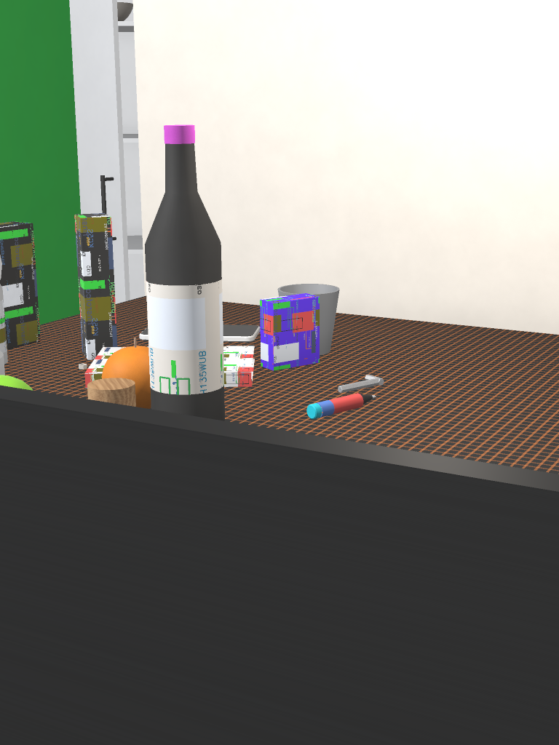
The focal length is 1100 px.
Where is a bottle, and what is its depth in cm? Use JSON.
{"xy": [184, 292], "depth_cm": 106.9}
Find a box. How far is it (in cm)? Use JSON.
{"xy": [95, 282], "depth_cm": 138.7}
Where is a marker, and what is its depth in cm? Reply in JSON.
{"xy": [337, 405], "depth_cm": 115.7}
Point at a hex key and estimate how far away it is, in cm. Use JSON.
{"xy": [362, 384], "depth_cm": 126.0}
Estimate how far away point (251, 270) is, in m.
1.751
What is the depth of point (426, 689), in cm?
47.9
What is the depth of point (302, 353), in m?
1.363
